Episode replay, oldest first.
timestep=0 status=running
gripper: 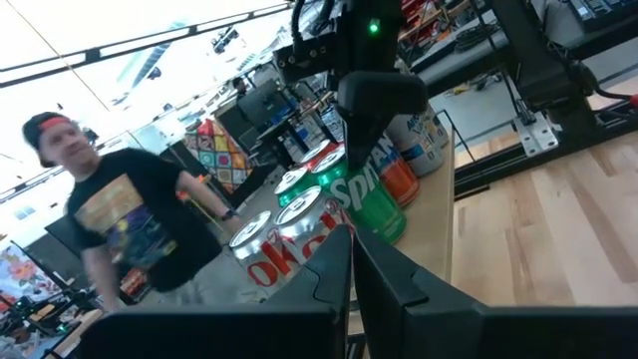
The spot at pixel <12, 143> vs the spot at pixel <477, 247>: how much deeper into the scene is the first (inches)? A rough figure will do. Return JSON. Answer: {"estimate_in": 112}
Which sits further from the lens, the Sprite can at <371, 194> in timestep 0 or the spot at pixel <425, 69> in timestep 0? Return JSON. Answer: {"estimate": "spot at pixel <425, 69> in timestep 0"}
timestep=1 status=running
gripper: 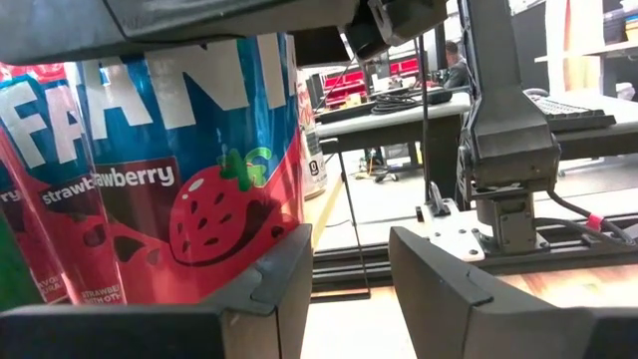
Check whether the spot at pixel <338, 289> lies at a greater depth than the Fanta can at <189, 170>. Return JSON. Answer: {"estimate": true}
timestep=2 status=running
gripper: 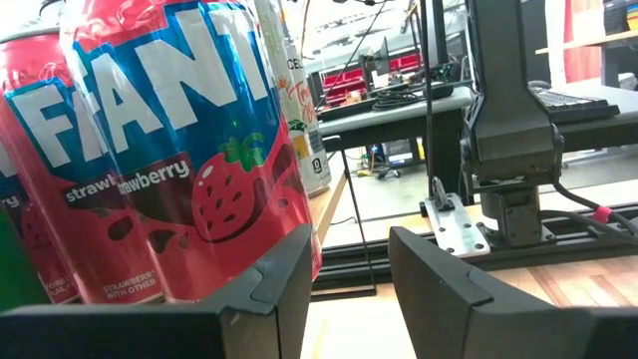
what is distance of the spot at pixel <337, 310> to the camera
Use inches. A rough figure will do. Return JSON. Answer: {"estimate_in": 13}
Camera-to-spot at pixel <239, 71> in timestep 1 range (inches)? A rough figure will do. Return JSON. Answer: {"estimate_in": 3}
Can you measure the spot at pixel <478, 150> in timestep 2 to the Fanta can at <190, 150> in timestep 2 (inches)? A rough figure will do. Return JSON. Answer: {"estimate_in": 11}
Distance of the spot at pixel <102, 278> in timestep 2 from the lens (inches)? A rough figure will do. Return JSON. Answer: {"estimate_in": 6}
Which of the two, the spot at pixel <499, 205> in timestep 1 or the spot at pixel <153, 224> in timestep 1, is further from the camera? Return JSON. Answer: {"estimate": "spot at pixel <499, 205> in timestep 1"}
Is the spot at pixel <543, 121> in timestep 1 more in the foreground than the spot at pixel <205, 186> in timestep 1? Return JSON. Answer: {"estimate": false}
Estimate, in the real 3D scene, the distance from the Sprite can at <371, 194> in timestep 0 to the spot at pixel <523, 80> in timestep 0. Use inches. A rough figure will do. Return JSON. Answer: {"estimate_in": 14}
